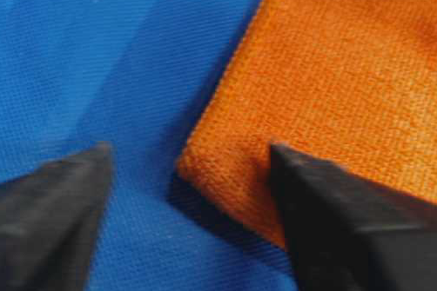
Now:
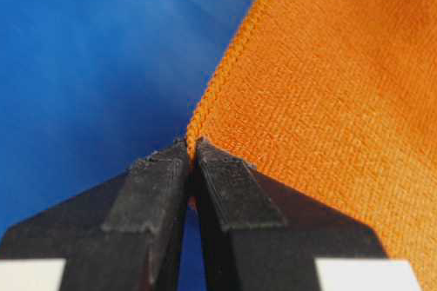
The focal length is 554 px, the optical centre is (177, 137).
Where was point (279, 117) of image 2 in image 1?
moved
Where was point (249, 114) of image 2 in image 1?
moved
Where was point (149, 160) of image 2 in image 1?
on the gripper
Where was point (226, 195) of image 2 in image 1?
on the gripper
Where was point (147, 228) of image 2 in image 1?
on the gripper
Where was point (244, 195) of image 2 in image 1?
on the gripper
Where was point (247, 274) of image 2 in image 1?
on the gripper
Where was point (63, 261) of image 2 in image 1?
on the gripper
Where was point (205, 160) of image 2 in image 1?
on the gripper
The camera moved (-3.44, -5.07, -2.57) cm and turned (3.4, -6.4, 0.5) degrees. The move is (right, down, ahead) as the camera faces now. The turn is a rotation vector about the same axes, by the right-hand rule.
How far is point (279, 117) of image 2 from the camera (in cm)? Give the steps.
Match in image 1: it moved, so can't triangulate
Depth ≈ 20.0 cm
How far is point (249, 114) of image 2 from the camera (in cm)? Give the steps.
Match in image 1: it moved, so can't triangulate
Depth ≈ 19.8 cm
